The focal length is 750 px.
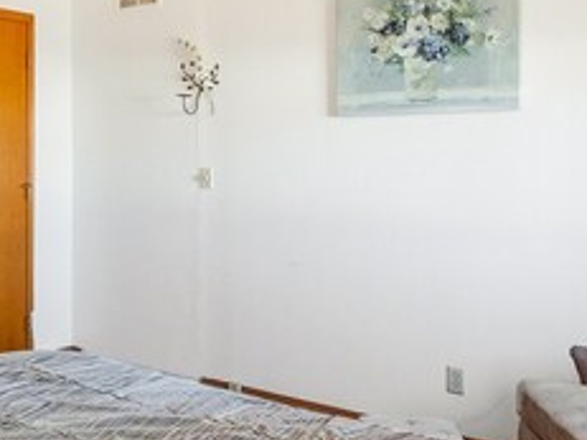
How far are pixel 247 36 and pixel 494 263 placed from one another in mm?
1634

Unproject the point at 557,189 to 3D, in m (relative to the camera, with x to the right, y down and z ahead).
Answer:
(1.08, -0.14, 3.46)

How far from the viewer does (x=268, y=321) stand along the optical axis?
399 cm

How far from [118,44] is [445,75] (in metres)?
1.87

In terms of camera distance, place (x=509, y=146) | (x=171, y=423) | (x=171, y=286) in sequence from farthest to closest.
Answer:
(x=171, y=286), (x=509, y=146), (x=171, y=423)

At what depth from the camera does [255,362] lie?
4034 millimetres

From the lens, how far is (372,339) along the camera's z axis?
3790 millimetres

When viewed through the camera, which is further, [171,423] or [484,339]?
[484,339]

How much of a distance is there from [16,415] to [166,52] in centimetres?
284

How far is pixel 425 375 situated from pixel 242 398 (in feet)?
6.30

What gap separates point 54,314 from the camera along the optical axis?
14.5ft

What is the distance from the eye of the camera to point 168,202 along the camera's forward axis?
4.18 metres

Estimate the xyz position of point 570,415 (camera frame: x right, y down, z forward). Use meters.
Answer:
(0.85, 0.62, 2.66)

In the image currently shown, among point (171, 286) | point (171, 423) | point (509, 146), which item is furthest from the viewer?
point (171, 286)

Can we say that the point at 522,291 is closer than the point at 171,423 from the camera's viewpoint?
No

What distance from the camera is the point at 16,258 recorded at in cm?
414

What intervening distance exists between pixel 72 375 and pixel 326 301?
206 cm

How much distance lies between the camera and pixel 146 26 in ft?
13.7

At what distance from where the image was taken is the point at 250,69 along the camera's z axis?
3939 millimetres

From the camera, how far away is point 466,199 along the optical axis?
11.8 ft

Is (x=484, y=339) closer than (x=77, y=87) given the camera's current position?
Yes

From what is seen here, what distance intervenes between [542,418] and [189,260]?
6.57 ft

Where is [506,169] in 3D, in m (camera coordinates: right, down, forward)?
(0.89, -0.23, 3.52)
